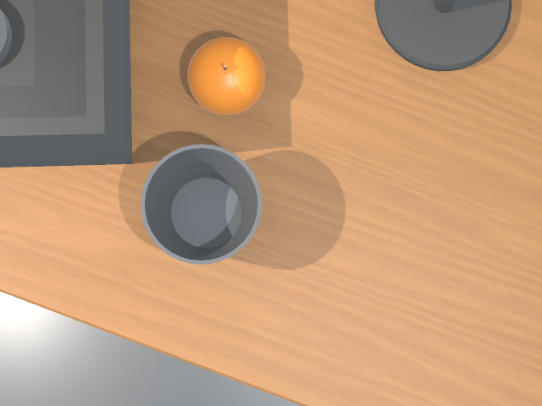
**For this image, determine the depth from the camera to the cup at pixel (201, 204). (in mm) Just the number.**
969

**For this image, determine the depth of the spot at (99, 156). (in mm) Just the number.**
921

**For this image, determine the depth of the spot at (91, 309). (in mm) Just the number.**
965

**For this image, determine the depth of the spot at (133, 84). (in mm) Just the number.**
982

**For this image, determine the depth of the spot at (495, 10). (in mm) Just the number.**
975

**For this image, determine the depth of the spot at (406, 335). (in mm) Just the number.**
964

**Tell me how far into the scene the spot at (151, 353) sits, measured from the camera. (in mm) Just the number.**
1778

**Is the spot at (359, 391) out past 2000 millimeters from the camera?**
no

